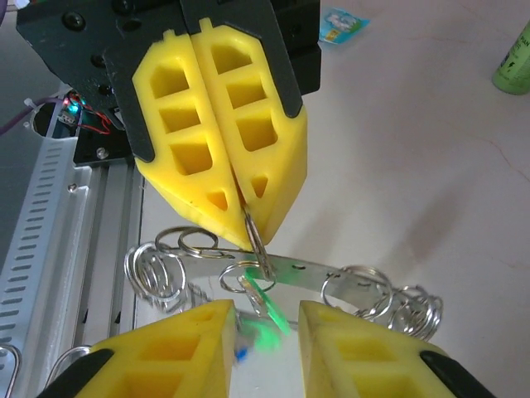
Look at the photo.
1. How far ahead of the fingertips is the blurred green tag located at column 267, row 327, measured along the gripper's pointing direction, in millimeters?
129 millimeters.
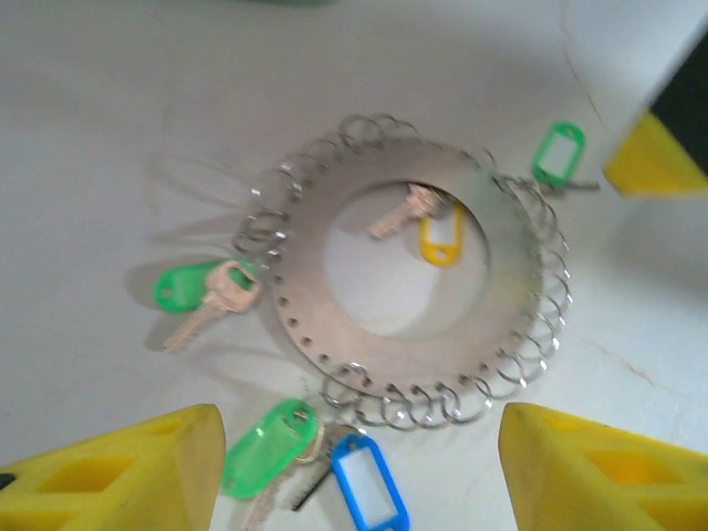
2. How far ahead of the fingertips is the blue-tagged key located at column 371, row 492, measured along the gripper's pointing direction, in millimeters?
56 millimeters.
